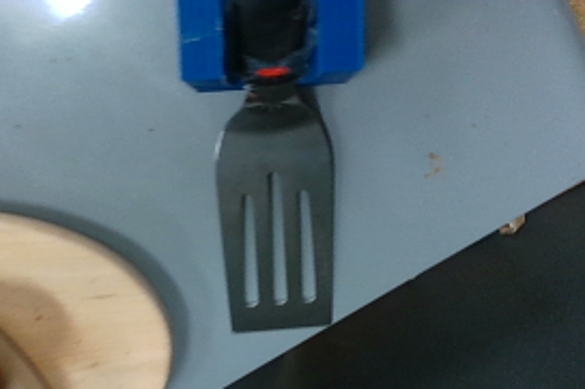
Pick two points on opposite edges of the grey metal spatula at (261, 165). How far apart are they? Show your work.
Physical size: about 4.1 cm
Edge pixels: (218, 165), (332, 165)
Apparent size = 332 - 218 = 114 px
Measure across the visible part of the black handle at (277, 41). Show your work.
Physical size: about 2.1 cm
Edge pixels: (229, 41), (306, 41)
Apparent size = 306 - 229 = 77 px
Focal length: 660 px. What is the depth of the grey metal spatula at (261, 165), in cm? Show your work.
Distance from the camera = focal length * physical size / apparent size = 660 * 4.1 / 114 = 23.7 cm
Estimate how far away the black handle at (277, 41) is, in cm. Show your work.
Distance from the camera = focal length * physical size / apparent size = 660 * 2.1 / 77 = 18.0 cm
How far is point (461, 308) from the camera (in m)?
0.459
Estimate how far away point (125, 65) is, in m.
0.224
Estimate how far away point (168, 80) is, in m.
0.226
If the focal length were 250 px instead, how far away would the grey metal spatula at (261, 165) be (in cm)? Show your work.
Distance from the camera = focal length * physical size / apparent size = 250 * 4.1 / 114 = 9.0 cm
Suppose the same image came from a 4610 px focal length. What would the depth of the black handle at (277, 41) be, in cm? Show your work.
Distance from the camera = focal length * physical size / apparent size = 4610 * 2.1 / 77 = 125.7 cm
